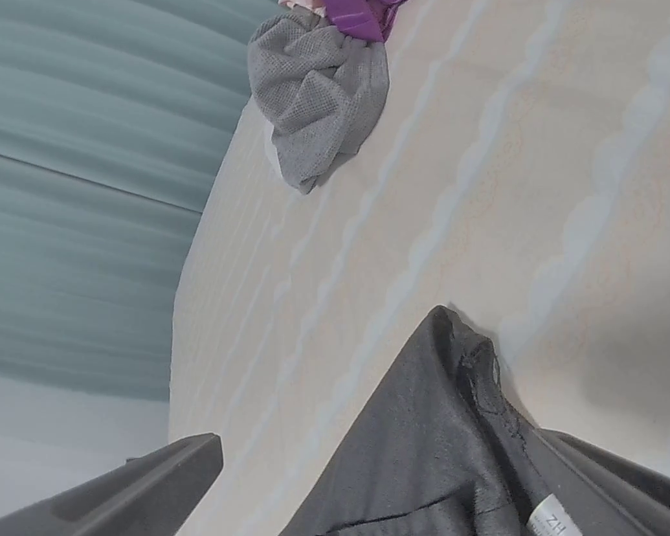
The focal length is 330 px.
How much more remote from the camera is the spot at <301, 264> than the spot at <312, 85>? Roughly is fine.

5 cm

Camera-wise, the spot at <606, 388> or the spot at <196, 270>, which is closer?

the spot at <606, 388>

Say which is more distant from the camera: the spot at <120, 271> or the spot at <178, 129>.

the spot at <120, 271>

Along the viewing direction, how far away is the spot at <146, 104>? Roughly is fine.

122 cm

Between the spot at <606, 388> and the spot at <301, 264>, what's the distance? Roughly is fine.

27 cm

